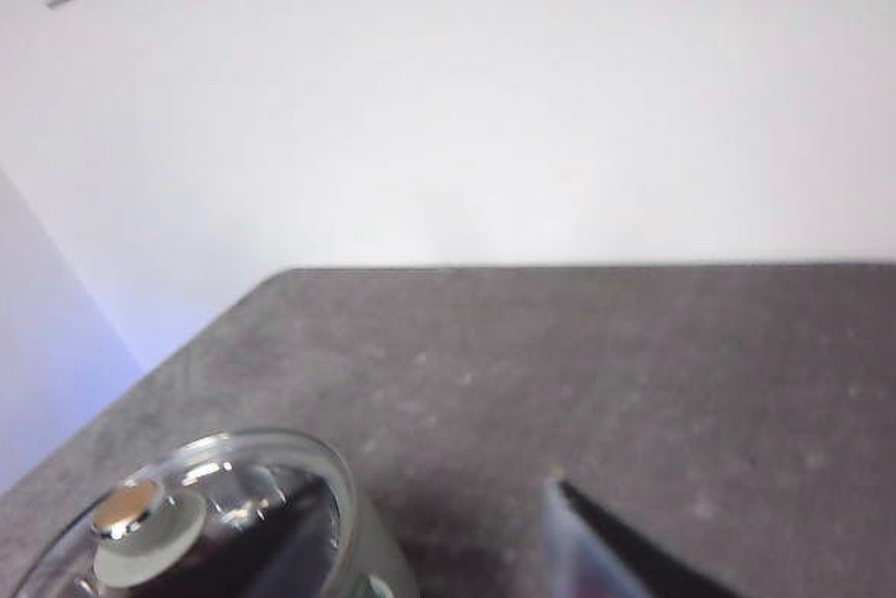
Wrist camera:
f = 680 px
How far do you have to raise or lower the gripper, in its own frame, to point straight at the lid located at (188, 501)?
In the gripper's own frame, the vertical correction needed to align with the lid located at (188, 501) is 0.156 meters down.

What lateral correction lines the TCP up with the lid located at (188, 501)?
Roughly 0.150 meters to the left for the lid located at (188, 501).

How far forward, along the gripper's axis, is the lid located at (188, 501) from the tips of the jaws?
Around 0.241 meters forward.

